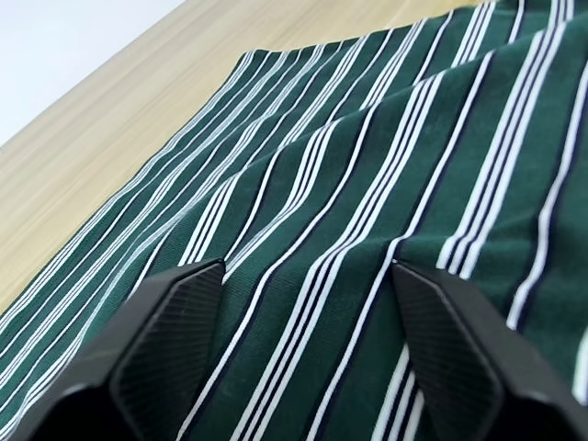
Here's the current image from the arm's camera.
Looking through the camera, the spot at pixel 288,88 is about 211 mm away.
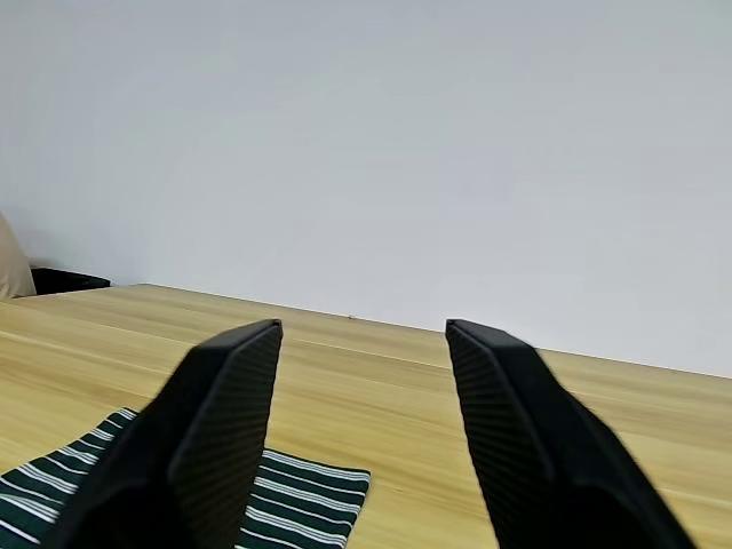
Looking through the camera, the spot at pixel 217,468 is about 64 mm away.
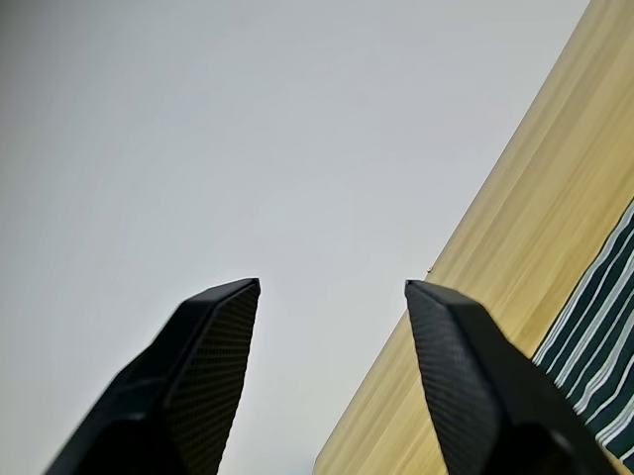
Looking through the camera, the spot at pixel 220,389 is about 72 mm away.
